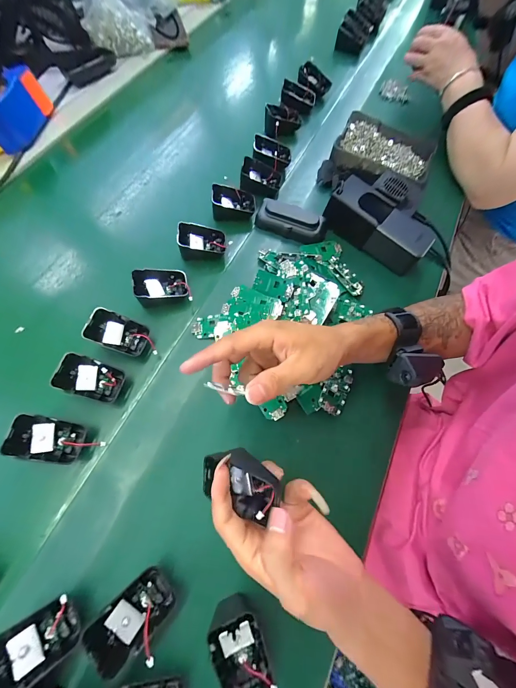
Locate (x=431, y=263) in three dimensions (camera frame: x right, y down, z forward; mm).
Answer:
(273, -127, 452)

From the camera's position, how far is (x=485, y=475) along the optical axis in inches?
10.54

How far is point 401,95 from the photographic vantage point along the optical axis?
0.631 m

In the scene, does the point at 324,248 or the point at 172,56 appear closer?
the point at 324,248

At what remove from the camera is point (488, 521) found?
0.803ft

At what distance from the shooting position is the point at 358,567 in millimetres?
237

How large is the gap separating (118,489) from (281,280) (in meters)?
0.308

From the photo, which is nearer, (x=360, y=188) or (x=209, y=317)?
(x=209, y=317)

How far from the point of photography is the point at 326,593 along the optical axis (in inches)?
7.89

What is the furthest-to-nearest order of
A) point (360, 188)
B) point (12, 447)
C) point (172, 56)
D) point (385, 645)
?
point (172, 56) > point (360, 188) > point (12, 447) > point (385, 645)

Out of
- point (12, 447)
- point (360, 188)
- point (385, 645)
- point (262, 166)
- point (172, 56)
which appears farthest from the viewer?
point (172, 56)

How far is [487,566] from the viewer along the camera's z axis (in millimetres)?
241

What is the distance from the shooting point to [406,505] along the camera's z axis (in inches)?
14.27

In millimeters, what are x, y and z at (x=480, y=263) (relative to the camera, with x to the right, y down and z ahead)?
(500, -181, 647)

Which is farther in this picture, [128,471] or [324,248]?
[324,248]

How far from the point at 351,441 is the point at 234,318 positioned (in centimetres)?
20.9

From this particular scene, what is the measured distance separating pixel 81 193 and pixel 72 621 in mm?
695

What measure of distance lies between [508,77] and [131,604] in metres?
0.941

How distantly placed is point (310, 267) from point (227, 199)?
177 mm

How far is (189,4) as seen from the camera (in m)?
0.887

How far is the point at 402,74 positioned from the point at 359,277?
0.541 metres

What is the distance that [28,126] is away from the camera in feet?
1.624

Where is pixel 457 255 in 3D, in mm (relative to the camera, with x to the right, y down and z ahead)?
(466, -208, 671)
